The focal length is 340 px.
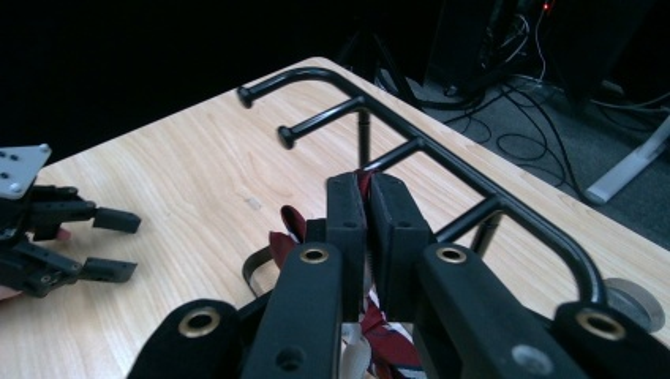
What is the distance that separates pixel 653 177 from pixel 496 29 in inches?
33.23

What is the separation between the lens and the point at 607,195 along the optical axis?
1.172m

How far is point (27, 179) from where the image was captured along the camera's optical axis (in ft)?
0.824

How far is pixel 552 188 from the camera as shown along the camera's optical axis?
39.1cm

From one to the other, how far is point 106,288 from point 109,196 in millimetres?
127

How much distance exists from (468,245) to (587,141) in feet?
4.644

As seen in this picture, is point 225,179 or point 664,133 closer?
point 225,179

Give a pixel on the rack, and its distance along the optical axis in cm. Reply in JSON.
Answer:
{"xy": [441, 161], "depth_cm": 15.3}

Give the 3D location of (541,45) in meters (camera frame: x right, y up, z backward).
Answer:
(0.960, 0.671, -1.583)

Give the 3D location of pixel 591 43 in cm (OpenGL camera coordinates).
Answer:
(95.8, 54.4, -126.9)

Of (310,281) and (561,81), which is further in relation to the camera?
(561,81)

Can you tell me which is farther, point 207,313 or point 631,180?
point 631,180

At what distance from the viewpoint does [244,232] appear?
0.361m

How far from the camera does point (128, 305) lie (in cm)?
31.0

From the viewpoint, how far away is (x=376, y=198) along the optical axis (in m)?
0.094

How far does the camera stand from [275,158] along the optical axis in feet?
1.436

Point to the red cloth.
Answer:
(364, 183)

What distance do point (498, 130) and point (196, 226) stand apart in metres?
1.416

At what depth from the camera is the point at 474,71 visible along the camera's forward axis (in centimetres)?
149.1
